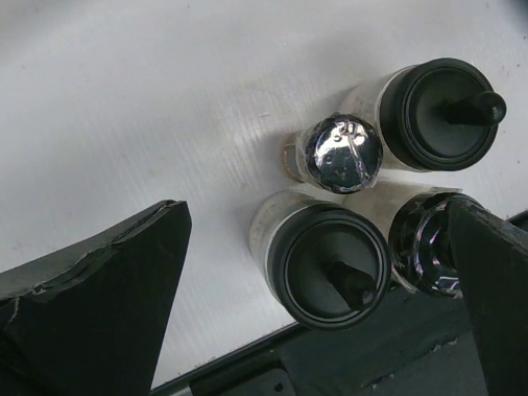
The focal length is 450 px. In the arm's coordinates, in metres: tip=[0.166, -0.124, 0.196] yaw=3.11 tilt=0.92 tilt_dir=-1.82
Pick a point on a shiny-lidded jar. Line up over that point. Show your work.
Shiny-lidded jar: at (405, 207)
Where the gripper would land: (251, 183)
Error right in the image ≈ 0.073 m
Error up in the image ≈ -0.010 m
Image right, in the arm's axes = (cos(yaw), sin(yaw)) = (cos(3.11), sin(3.11)) = (-1.000, 0.032)
Image up, in the arm's axes = (-sin(yaw), cos(yaw)) = (-0.032, -1.000)
Move = error right × image right + error up × image up = 0.073 × (-1.000, 0.032) + (-0.010) × (-0.032, -1.000) = (-0.073, 0.012) m
Target = tip + move = (0.166, -0.124) + (-0.073, 0.012) = (0.093, -0.112) m
Length of the move = √((-0.073)² + 0.012²) = 0.074 m
Lined up before the move (within 0.02 m)? 0.074 ≥ 0.02, so no
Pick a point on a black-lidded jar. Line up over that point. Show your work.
Black-lidded jar: at (433, 108)
Where the gripper would land: (251, 183)
Error right in the image ≈ 0.081 m
Error up in the image ≈ 0.044 m
Image right, in the arm's axes = (cos(yaw), sin(yaw)) = (cos(3.11), sin(3.11)) = (-1.000, 0.032)
Image up, in the arm's axes = (-sin(yaw), cos(yaw)) = (-0.032, -1.000)
Move = error right × image right + error up × image up = 0.081 × (-1.000, 0.032) + 0.044 × (-0.032, -1.000) = (-0.082, -0.041) m
Target = tip + move = (0.166, -0.124) + (-0.082, -0.041) = (0.084, -0.165) m
Length of the move = √((-0.082)² + (-0.041)²) = 0.092 m
Lined up before the move (within 0.02 m)? 0.092 ≥ 0.02, so no
